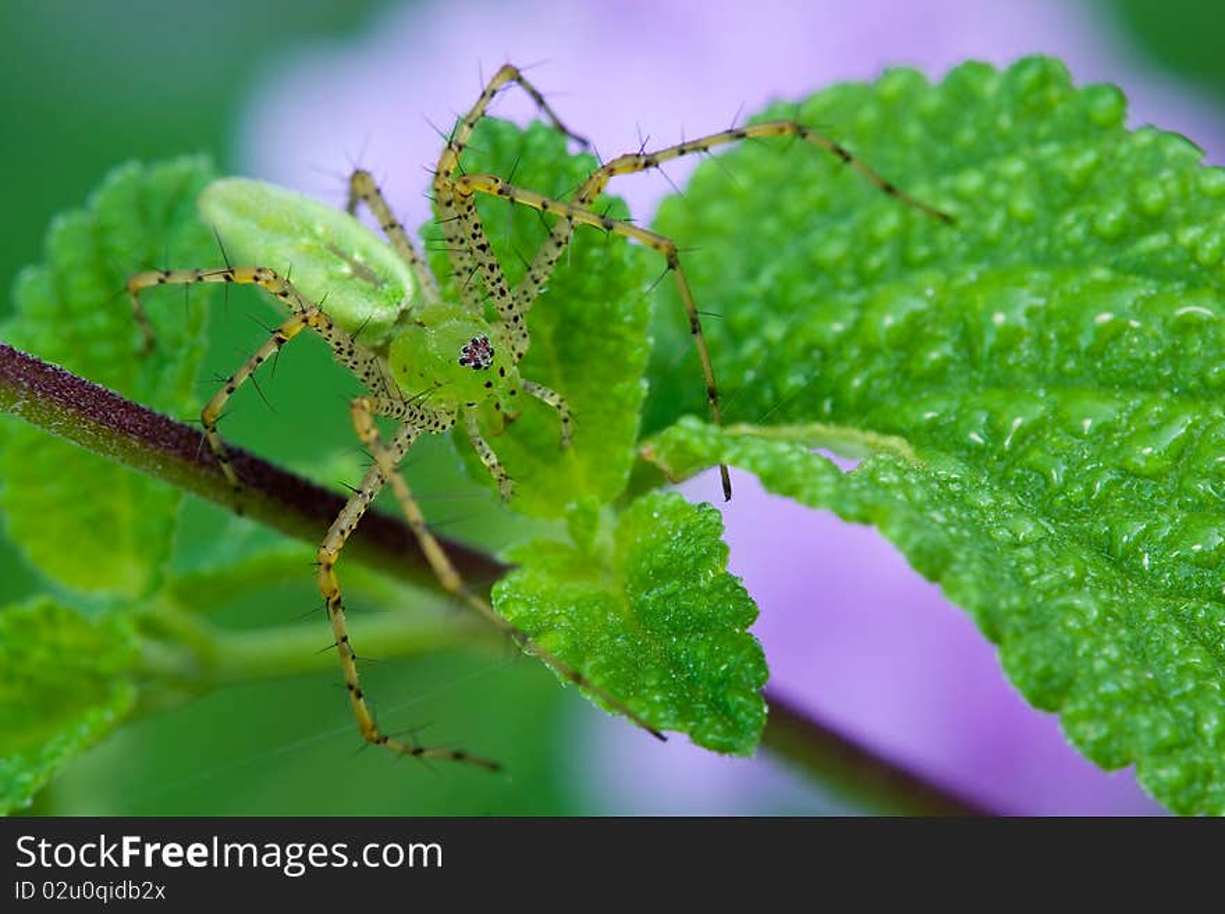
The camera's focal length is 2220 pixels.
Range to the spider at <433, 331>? 82 mm
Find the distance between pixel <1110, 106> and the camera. 74 mm
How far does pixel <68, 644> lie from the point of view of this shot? 75 mm
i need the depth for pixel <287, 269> 82 mm
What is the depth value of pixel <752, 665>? 62 mm
